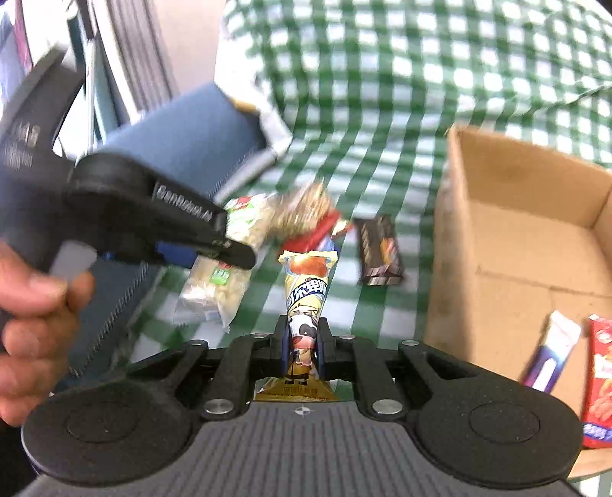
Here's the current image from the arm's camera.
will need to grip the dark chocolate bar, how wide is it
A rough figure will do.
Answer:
~2 inches
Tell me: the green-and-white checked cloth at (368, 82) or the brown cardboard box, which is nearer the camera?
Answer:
The brown cardboard box
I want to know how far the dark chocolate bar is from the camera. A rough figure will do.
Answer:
~13 inches
